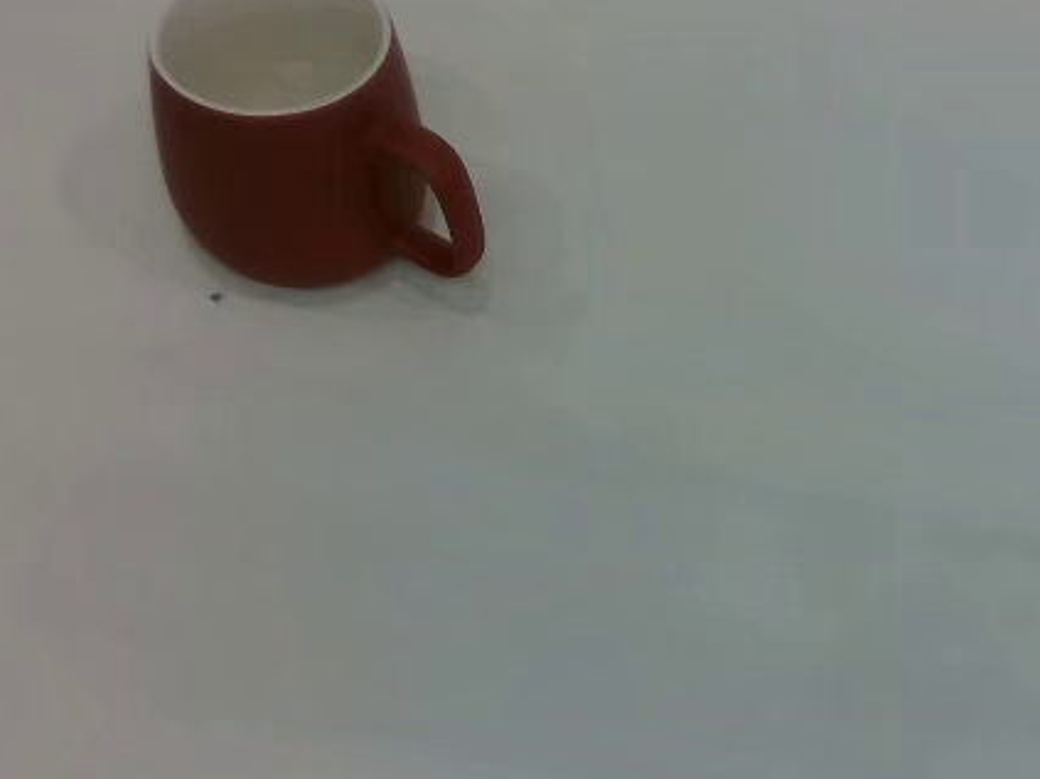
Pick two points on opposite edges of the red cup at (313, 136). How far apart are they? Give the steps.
True span: about 9.8 cm
Edge pixels: (176, 205), (411, 88)
Span in the image = sqrt((411 - 176)^2 + (205 - 88)^2) = 263 px
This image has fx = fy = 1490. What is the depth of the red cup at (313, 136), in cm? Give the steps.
Distance = focal length * true span / span in the image = 1490 * 9.8 / 263 = 55.5 cm
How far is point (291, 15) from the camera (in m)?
0.553
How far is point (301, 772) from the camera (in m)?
0.485
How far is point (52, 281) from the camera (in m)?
0.574
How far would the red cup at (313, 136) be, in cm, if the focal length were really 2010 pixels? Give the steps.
Distance = focal length * true span / span in the image = 2010 * 9.8 / 263 = 74.9 cm
